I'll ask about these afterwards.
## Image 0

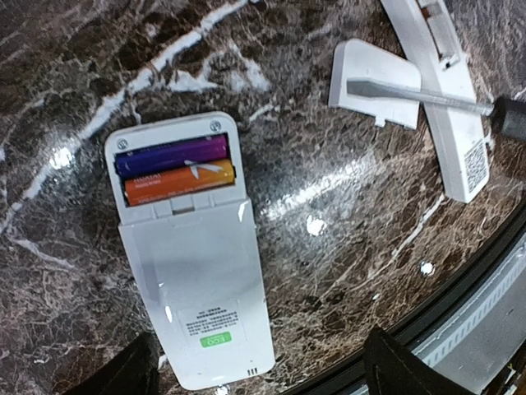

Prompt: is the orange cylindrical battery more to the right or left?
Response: left

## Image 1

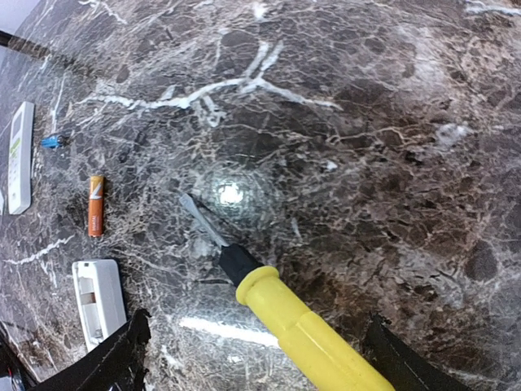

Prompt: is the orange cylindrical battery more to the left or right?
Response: left

